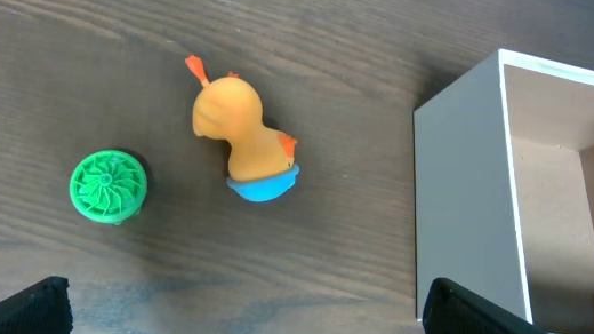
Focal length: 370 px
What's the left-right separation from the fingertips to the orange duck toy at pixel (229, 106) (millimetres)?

left 9 millimeters

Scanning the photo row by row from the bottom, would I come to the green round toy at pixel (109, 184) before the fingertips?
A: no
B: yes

A

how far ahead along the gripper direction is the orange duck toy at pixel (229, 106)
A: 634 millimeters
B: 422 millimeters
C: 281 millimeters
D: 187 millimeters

D

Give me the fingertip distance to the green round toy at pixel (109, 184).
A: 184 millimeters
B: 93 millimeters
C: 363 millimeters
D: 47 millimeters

A

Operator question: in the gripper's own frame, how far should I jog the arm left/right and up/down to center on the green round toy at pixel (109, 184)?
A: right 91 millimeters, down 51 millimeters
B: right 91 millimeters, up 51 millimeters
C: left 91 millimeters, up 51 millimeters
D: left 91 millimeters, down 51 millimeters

D

